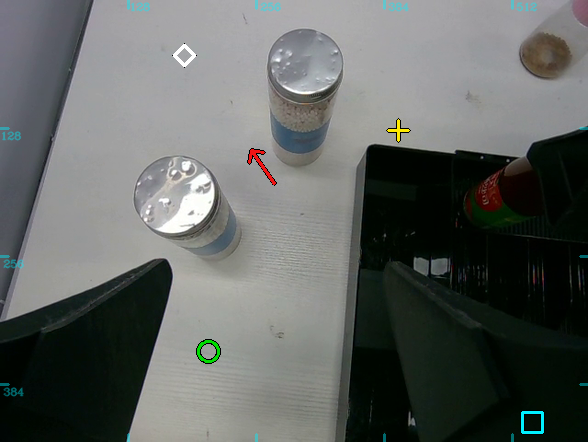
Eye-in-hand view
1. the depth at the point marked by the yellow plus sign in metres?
Approximately 0.419 m
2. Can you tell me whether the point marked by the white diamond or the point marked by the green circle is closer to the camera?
The point marked by the green circle
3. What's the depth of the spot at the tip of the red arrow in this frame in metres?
Approximately 0.411 m
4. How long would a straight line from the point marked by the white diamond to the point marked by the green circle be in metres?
Approximately 0.345 m
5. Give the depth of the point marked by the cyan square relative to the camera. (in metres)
Approximately 0.063 m
